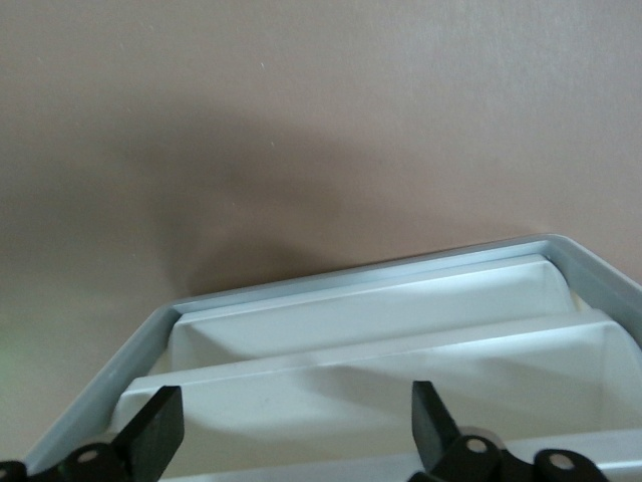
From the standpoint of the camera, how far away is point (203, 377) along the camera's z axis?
206mm

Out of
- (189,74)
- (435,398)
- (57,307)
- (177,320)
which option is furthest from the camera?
(57,307)

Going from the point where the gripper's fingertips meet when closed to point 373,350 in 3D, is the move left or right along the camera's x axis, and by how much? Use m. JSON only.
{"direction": "right", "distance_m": 0.035}

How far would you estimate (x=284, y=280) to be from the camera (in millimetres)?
276

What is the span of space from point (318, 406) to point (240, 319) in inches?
3.59

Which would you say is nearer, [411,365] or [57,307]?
[411,365]

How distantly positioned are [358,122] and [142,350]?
0.637 ft

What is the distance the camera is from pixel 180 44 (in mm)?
225

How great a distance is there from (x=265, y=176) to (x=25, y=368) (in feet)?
0.943

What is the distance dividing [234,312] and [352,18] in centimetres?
19.5

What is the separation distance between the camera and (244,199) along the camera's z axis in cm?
25.9

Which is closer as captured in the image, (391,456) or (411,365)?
(391,456)

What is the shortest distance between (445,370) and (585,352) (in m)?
0.063

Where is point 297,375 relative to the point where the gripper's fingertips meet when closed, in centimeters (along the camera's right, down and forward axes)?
(-0.3, 0.3, 3.2)

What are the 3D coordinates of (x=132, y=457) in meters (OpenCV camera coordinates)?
(-0.056, 0.062, 0.112)

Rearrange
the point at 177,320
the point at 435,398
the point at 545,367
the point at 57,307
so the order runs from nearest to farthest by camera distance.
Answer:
the point at 435,398 → the point at 545,367 → the point at 177,320 → the point at 57,307

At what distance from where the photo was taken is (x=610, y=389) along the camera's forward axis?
0.579 ft

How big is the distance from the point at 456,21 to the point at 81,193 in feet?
0.859

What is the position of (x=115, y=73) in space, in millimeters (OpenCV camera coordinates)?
(-127, -105, 235)

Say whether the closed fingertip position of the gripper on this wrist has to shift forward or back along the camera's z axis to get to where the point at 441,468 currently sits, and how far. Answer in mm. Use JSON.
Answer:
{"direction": "back", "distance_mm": 72}

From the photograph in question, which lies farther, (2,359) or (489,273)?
(2,359)

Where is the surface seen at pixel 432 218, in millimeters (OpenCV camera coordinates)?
(70, -17, 251)

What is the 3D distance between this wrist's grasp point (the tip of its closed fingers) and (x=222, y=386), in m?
0.059

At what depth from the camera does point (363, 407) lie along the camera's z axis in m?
0.196

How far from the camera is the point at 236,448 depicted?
8.41 inches

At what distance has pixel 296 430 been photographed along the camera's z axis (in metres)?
0.205

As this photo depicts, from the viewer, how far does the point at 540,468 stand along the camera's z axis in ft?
0.311
